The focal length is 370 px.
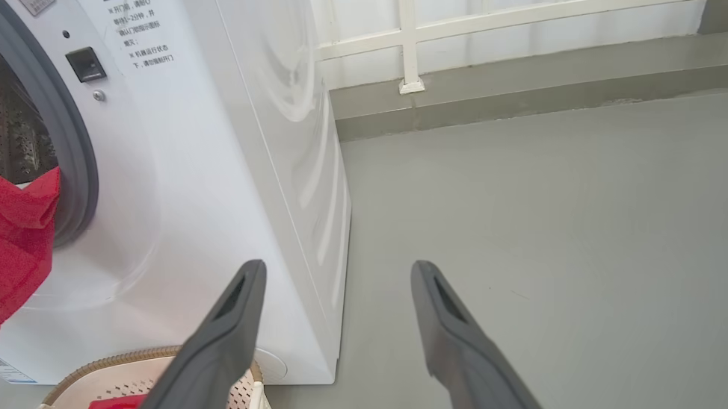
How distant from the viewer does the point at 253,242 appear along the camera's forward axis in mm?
344

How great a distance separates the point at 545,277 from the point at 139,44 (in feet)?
2.175

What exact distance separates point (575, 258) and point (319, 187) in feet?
1.566

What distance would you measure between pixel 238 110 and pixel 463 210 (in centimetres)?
63.9

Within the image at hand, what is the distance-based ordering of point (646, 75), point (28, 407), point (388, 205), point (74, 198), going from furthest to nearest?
point (646, 75), point (388, 205), point (28, 407), point (74, 198)

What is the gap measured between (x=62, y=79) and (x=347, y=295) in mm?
525

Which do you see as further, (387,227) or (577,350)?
(387,227)

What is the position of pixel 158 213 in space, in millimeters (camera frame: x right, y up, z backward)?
(-194, -7, -326)

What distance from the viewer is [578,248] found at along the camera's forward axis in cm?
69.9

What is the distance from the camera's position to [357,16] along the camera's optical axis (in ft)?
3.967

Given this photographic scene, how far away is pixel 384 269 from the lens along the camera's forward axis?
2.360 feet

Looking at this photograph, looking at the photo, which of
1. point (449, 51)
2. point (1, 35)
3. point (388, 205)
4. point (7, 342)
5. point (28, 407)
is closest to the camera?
point (1, 35)

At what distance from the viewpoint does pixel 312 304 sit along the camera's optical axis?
1.447ft

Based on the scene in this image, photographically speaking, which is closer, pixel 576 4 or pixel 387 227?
pixel 387 227

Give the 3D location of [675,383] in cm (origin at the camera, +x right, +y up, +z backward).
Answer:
(40.3, -23.2, -47.9)

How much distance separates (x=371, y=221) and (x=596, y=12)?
37.18 inches

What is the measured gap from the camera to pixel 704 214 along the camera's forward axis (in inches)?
28.45

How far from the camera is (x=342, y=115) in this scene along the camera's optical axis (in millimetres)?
1173

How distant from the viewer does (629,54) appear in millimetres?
1208

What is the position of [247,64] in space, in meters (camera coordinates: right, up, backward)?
(-0.101, 0.121, -0.320)

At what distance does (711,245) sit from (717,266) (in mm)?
52

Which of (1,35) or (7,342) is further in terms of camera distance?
(7,342)

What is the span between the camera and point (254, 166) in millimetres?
313
